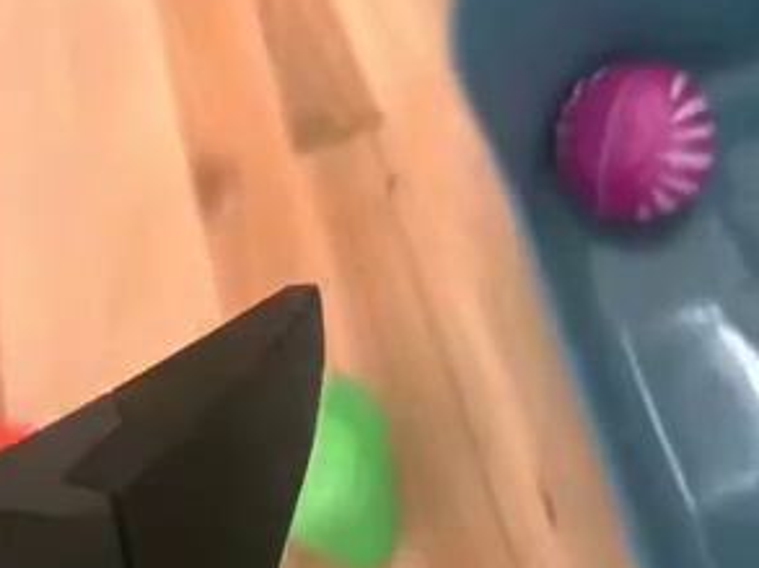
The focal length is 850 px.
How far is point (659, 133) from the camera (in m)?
0.271
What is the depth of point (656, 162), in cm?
26.8
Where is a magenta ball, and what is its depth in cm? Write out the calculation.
Position in the image: (633, 128)
Edge pixels: (555, 142), (713, 142)
Span in pixels = 713 - 555 = 158 px
Real span: about 5.2 cm
Depth = focal length * real span / span in pixels = 850 * 5.2 / 158 = 28.0 cm
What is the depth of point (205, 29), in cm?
36.8
